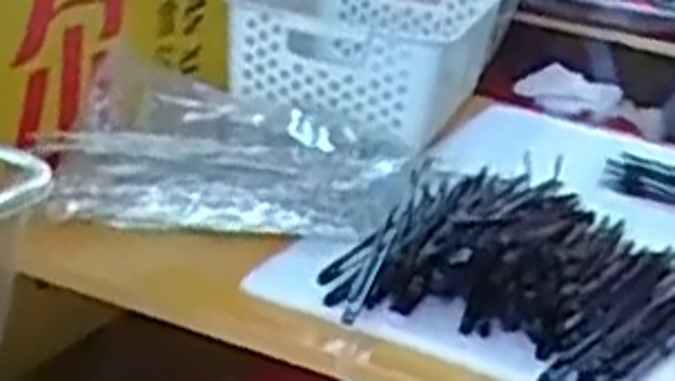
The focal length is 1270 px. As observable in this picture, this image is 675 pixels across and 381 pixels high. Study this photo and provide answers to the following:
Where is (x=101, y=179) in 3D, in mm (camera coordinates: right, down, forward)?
(-163, -8, 878)

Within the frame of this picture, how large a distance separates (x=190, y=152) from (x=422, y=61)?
216 millimetres

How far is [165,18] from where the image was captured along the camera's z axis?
107.9 centimetres

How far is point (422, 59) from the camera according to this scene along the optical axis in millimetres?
1017

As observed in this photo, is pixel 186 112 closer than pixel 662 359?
No

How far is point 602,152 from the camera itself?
1095mm

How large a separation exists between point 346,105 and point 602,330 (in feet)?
1.167

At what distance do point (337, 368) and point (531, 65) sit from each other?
33.10 inches

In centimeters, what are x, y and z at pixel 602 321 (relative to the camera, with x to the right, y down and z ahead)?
(16.6, 8.2, 79.3)

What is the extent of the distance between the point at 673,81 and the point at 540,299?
0.868 metres

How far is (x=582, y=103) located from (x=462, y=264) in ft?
2.032

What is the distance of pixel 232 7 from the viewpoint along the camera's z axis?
3.418ft

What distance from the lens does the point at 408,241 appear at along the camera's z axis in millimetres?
798

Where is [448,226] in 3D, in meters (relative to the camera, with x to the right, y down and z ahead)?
(0.070, 0.022, 0.799)

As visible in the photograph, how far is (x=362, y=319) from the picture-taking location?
30.29 inches

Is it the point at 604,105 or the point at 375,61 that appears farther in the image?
the point at 604,105

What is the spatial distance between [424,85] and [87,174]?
29.8 centimetres

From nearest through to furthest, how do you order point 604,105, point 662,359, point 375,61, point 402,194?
point 662,359, point 402,194, point 375,61, point 604,105

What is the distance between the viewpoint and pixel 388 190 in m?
0.945

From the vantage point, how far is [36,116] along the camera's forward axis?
0.928 metres

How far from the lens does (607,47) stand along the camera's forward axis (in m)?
1.486

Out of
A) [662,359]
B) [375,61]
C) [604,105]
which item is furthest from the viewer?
[604,105]

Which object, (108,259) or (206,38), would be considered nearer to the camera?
(108,259)
